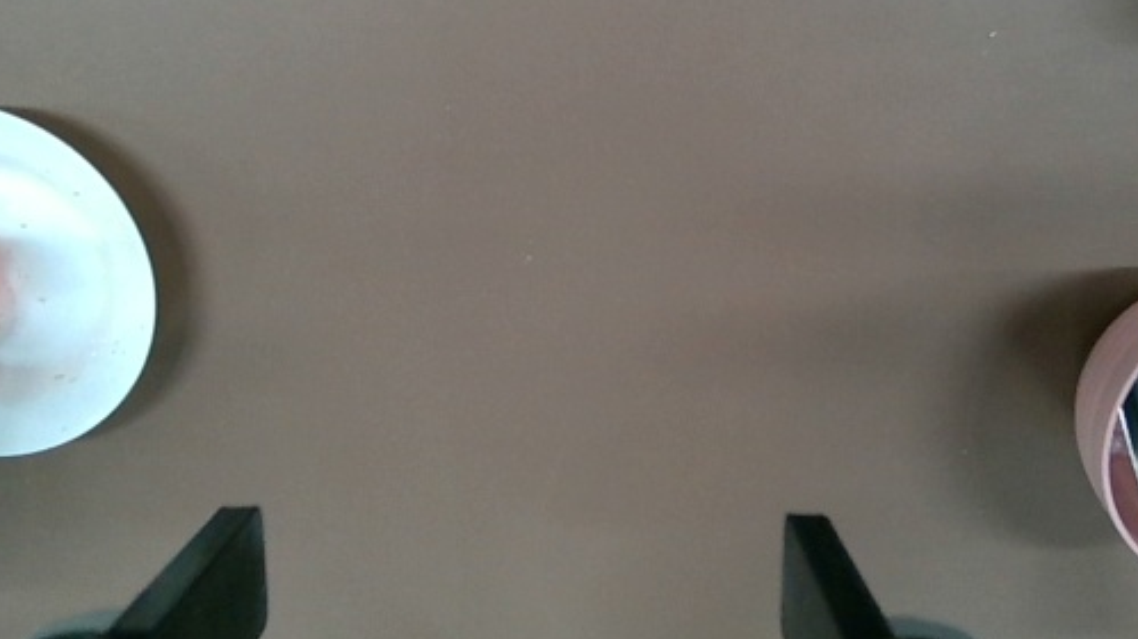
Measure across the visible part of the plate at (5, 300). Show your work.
Physical span ~ 21.9 cm
Edges: (5, 112), (5, 455)
Span in the image = 455 - 112 = 343 px
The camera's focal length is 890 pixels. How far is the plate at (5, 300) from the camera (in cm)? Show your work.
Distance = focal length * physical span / span in the image = 890 * 21.9 / 343 = 56.8 cm
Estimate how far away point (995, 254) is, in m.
0.564
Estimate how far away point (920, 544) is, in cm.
61.0
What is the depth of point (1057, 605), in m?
0.622
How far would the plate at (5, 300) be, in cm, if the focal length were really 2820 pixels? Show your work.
Distance = focal length * physical span / span in the image = 2820 * 21.9 / 343 = 180.1 cm
